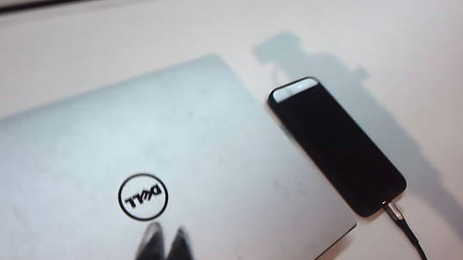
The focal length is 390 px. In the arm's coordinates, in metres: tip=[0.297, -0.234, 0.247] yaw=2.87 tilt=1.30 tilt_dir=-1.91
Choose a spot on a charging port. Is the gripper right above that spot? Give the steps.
Charging port: pixel (385, 205)
Where the gripper would land: below the picture
Error right in the picture ~ 0.248 m
Error up in the picture ~ 0.160 m
Picture right, in the arm's axes = (cos(yaw), sin(yaw)) = (cos(2.87), sin(2.87)) = (-0.963, 0.268)
Picture up, in the arm's axes = (-sin(yaw), cos(yaw)) = (-0.268, -0.963)
Move = error right * picture right + error up * picture up = 0.248 * (-0.963, 0.268) + 0.160 * (-0.268, -0.963) = (-0.282, -0.088) m
New position = tip + move = (0.297, -0.234) + (-0.282, -0.088) = (0.015, -0.322) m
Length of the move = sqrt((-0.282)**2 + (-0.088)**2) = 0.295 m
Lined up (within 0.02 m)? 0.295 >= 0.02, so no
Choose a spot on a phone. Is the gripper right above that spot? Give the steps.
Phone: pixel (337, 147)
Where the gripper would land: below the picture
Error right in the picture ~ 0.200 m
Error up in the picture ~ 0.213 m
Picture right, in the arm's axes = (cos(yaw), sin(yaw)) = (cos(2.87), sin(2.87)) = (-0.963, 0.268)
Picture up, in the arm's axes = (-sin(yaw), cos(yaw)) = (-0.268, -0.963)
Move = error right * picture right + error up * picture up = 0.200 * (-0.963, 0.268) + 0.213 * (-0.268, -0.963) = (-0.250, -0.152) m
New position = tip + move = (0.297, -0.234) + (-0.250, -0.152) = (0.047, -0.386) m
Length of the move = sqrt((-0.250)**2 + (-0.152)**2) = 0.293 m
Lined up (within 0.02 m)? 0.293 >= 0.02, so no
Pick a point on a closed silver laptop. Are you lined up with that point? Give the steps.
Closed silver laptop: pixel (95, 174)
Where the gripper would land: below the picture
Error right in the picture ~ -0.035 m
Error up in the picture ~ 0.133 m
Picture right, in the arm's axes = (cos(yaw), sin(yaw)) = (cos(2.87), sin(2.87)) = (-0.963, 0.268)
Picture up, in the arm's axes = (-sin(yaw), cos(yaw)) = (-0.268, -0.963)
Move = error right * picture right + error up * picture up = -0.035 * (-0.963, 0.268) + 0.133 * (-0.268, -0.963) = (-0.002, -0.137) m
New position = tip + move = (0.297, -0.234) + (-0.002, -0.137) = (0.295, -0.371) m
Length of the move = sqrt((-0.002)**2 + (-0.137)**2) = 0.137 m
Lined up (within 0.02 m)? 0.137 >= 0.02, so no
